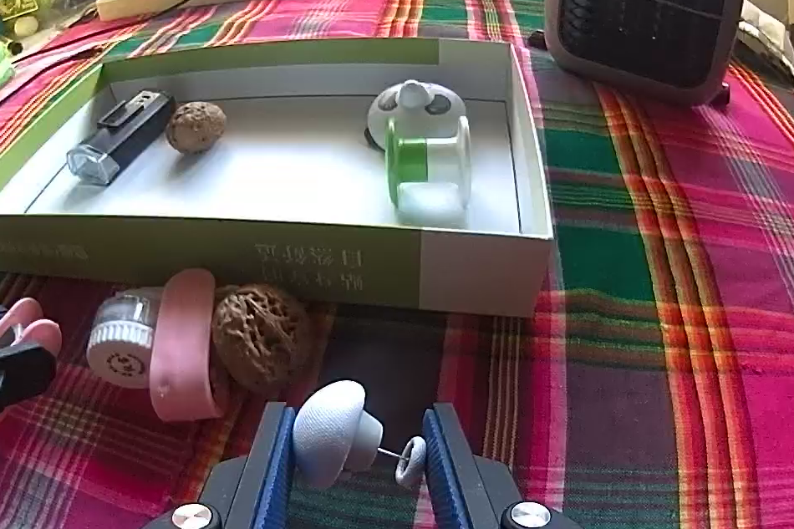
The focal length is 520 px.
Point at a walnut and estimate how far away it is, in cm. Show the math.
Location: (262, 329)
Edge pixels: (221, 301), (299, 368)
Apparent size = √((299 - 221)² + (368 - 301)²) = 103 px
Real size ≈ 2.9 cm
Depth = focal length · real size / apparent size = 520 · 2.9 / 103 = 14.6 cm
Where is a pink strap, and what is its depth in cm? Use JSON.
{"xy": [183, 394], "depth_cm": 13.3}
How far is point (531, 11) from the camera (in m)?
0.364
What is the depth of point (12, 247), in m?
0.180
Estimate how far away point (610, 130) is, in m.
0.233
